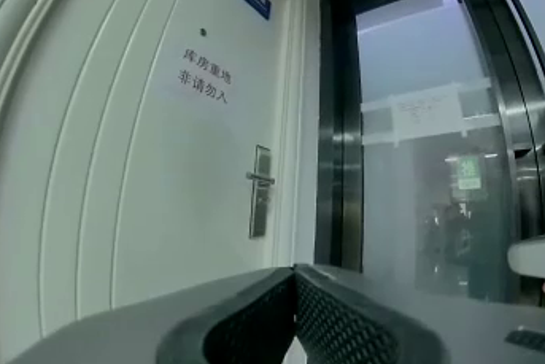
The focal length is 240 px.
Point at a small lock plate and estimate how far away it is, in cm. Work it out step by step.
Position in the image: (259, 193)
Endpoints: (258, 145), (263, 235)
Size in the image = sqrt((263 - 258)**2 + (235 - 145)**2) = 90 px
Actual size ~ 33.2 cm
Depth = focal length * actual size / size in the image = 240 * 33.2 / 90 = 88.5 cm
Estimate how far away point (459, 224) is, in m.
0.835
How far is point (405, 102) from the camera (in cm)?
110.3
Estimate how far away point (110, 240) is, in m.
0.454
